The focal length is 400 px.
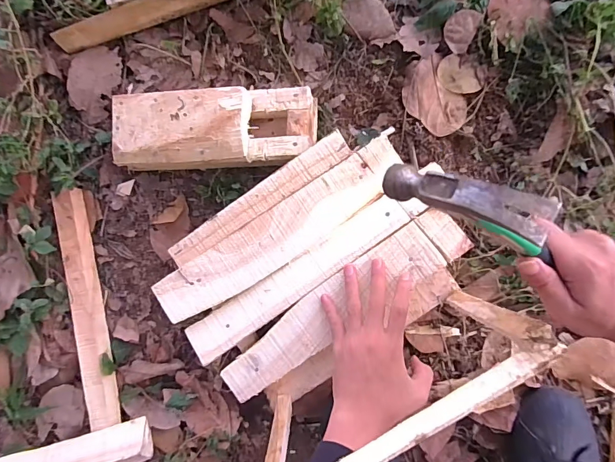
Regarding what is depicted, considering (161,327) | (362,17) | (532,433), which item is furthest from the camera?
(161,327)

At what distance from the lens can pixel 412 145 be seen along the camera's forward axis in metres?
0.528

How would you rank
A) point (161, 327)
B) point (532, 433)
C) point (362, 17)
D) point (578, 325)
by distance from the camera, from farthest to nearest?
1. point (161, 327)
2. point (362, 17)
3. point (532, 433)
4. point (578, 325)

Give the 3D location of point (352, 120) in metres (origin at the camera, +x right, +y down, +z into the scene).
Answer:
(0.062, -0.152, 0.547)

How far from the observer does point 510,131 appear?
1.712 feet

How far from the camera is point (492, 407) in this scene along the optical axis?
0.497 metres

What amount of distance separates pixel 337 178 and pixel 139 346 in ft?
1.227

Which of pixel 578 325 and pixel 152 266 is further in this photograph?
pixel 152 266

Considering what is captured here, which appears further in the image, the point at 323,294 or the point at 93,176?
the point at 93,176

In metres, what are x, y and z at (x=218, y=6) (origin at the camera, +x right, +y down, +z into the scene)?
(-0.125, -0.314, 0.558)

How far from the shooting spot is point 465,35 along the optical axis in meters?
0.493

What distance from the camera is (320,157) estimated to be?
48.7 centimetres

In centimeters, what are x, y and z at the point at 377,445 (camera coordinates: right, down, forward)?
(5.0, 15.3, 28.4)

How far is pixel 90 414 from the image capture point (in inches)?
21.40

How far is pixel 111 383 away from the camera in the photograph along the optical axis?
55.9 cm

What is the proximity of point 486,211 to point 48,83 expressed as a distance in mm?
658

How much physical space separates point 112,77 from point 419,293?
1.724 ft

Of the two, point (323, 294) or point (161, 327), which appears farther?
point (161, 327)

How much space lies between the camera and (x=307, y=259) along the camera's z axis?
0.500m

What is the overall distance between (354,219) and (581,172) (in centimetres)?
29.0

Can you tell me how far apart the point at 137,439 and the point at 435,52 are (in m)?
0.626

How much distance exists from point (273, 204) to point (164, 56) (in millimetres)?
284

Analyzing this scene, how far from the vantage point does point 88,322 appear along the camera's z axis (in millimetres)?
559
